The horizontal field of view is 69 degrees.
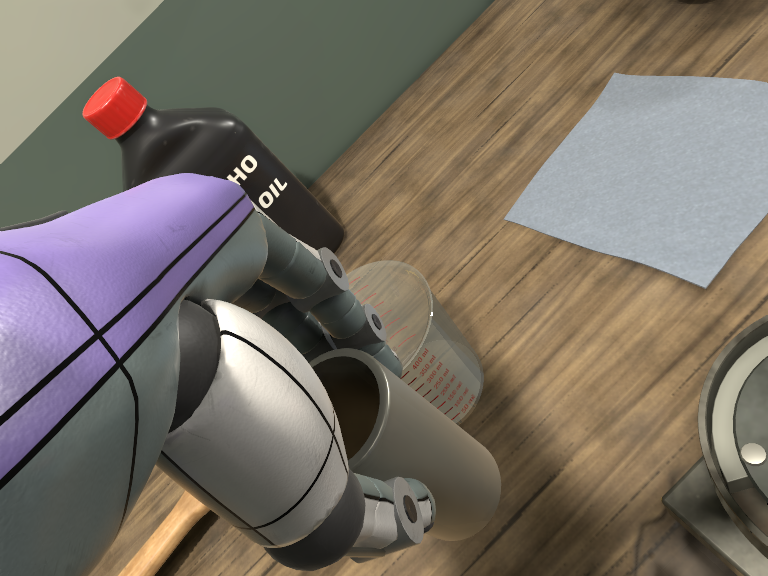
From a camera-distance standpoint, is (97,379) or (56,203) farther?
(56,203)

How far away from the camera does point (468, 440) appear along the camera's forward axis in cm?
20.3

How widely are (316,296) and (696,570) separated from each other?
24.0 centimetres

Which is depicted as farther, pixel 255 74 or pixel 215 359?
pixel 255 74

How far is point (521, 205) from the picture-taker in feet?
1.452

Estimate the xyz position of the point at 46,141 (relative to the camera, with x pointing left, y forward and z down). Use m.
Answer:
(0.281, 0.465, -0.122)

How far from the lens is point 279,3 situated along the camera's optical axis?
50.5cm

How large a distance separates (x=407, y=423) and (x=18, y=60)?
1.466 ft

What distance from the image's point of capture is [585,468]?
0.321 meters

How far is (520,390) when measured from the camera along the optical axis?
0.365 metres

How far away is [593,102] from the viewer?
0.462m

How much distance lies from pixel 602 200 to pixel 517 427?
0.583ft

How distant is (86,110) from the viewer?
389 mm

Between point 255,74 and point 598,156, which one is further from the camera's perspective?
point 255,74

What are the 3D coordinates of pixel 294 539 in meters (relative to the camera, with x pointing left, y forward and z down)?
(0.016, 0.103, 0.046)

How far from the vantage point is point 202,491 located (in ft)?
0.303

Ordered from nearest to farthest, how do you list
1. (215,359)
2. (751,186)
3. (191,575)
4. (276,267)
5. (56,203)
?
1. (215,359)
2. (276,267)
3. (751,186)
4. (191,575)
5. (56,203)

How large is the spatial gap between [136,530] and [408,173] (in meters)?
0.399

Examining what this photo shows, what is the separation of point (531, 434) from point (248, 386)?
0.292 meters

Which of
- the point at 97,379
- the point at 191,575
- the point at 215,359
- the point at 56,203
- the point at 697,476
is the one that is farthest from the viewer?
the point at 56,203

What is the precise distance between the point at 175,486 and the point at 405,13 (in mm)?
503

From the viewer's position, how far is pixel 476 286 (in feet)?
1.399

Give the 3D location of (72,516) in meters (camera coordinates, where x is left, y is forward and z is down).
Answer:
(0.034, 0.060, 0.025)
